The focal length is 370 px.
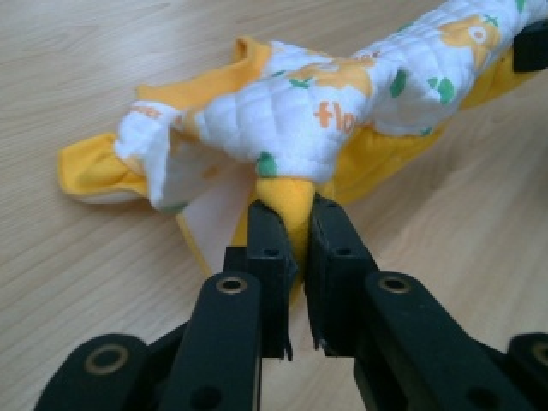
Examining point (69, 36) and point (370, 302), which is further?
point (69, 36)

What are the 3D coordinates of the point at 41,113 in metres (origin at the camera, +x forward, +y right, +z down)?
(0.233, -0.151, -0.060)

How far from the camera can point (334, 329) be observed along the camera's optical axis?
0.080 metres

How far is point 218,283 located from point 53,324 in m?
0.140

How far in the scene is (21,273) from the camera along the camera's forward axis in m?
0.177

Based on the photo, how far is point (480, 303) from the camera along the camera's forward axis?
22.6 cm

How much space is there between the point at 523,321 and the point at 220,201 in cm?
19.4

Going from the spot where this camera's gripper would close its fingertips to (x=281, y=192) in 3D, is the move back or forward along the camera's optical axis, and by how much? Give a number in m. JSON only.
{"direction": "back", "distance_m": 0.018}

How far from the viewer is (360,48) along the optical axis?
35.3cm

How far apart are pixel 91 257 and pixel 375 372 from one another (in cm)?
16.5

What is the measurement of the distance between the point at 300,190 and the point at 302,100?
24 millimetres

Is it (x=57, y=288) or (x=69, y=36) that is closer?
(x=57, y=288)

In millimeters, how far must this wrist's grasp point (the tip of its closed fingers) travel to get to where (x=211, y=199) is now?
60

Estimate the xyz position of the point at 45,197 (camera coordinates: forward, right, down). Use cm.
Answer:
(20.2, -12.9, -0.4)

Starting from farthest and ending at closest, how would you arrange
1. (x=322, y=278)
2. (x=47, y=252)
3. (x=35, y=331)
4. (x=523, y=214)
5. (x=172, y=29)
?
1. (x=172, y=29)
2. (x=523, y=214)
3. (x=47, y=252)
4. (x=35, y=331)
5. (x=322, y=278)

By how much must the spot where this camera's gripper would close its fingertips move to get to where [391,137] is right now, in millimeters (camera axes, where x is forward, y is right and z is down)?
(57, 49, -38)

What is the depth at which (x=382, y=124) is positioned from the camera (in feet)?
0.535

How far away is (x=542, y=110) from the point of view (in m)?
0.357

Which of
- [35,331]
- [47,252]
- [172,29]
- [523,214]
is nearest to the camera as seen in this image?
[35,331]

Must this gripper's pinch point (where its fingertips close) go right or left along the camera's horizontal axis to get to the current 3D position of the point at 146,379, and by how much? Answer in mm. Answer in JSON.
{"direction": "left", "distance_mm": 23}

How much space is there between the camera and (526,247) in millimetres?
259

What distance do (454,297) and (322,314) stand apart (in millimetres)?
177

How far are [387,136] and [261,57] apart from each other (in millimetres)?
137

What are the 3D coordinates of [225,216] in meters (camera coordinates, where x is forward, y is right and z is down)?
(0.172, -0.023, 0.005)

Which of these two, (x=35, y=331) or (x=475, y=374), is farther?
(x=35, y=331)

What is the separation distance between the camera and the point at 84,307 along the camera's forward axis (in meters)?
0.175

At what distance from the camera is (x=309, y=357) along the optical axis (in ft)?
0.611
